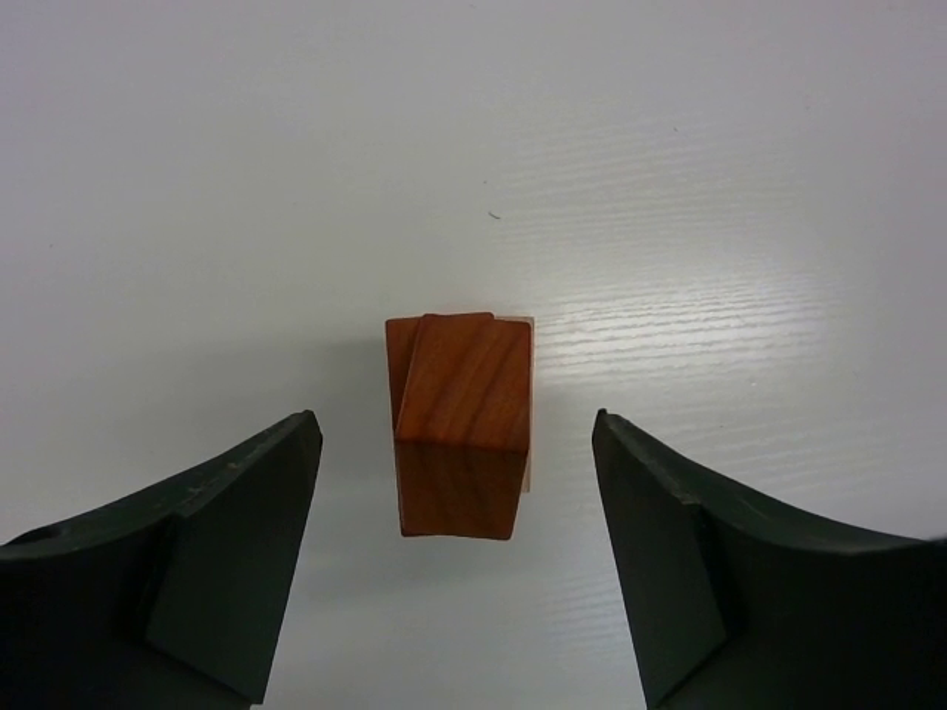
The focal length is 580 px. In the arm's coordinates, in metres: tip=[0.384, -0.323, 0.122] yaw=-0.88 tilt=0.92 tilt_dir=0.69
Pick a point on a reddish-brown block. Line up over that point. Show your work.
Reddish-brown block: pixel (459, 369)
Spot straight below the gripper: (454, 426)
Offset right in the picture: about 0.001 m
Offset up in the picture: about 0.016 m
Picture right, in the arm's axes = (cos(yaw), sin(yaw)) = (cos(-0.88), sin(-0.88)) = (0.637, -0.771)
Picture up, in the arm's axes = (-sin(yaw), cos(yaw)) = (0.771, 0.637)
Move = offset right * picture right + offset up * picture up = 0.001 * (0.637, -0.771) + 0.016 * (0.771, 0.637) = (0.013, 0.009) m
Goal = tip + move = (0.384, -0.323) + (0.013, 0.009) = (0.397, -0.314) m
Length of the move = sqrt(0.013^2 + 0.009^2) = 0.016 m
Lined up before moving (within 0.02 m)? 0.016 < 0.02, so yes
